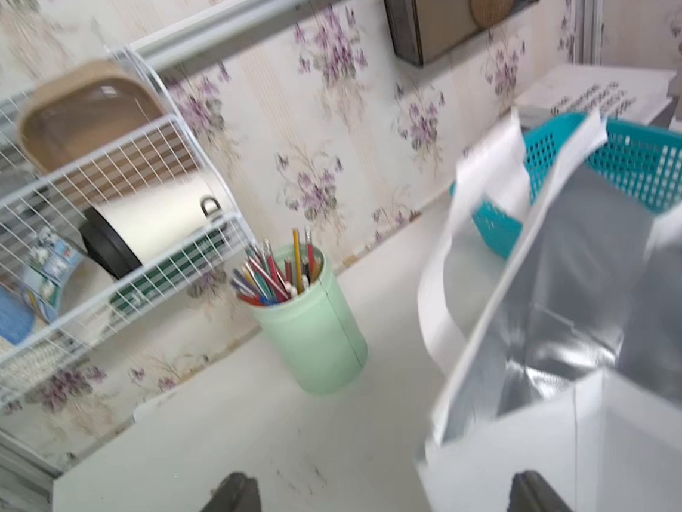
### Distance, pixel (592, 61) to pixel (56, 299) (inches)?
40.0 in

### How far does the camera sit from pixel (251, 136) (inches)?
23.5 in

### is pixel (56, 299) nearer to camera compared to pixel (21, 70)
Yes

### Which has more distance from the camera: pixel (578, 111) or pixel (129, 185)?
Pixel (578, 111)

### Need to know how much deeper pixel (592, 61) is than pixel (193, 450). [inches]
11.6 in

